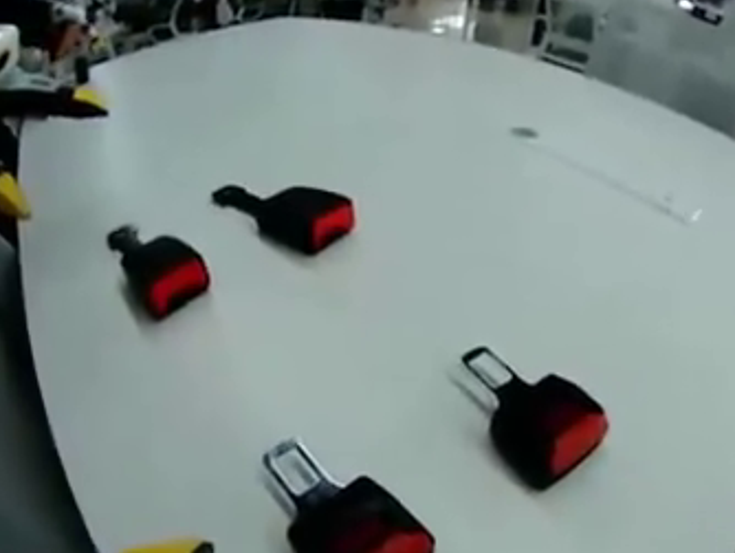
Question: Depth-wise, the surface at [681, 137] or the surface at [130, 258]: which comes first?
Answer: Closer: the surface at [130, 258]

Question: Estimate depth: the surface at [619, 29]. (in cm)
Answer: Roughly 95.8 centimeters from the viewpoint.

Question: What depth would a depth sensor at the camera report for the surface at [623, 172] in cm?
Answer: Roughly 51.0 centimeters.

Question: Taking the surface at [64, 485] as the reference, how far behind it is the surface at [463, 20] in depth in cm?
Answer: 434.6 centimeters, approximately.

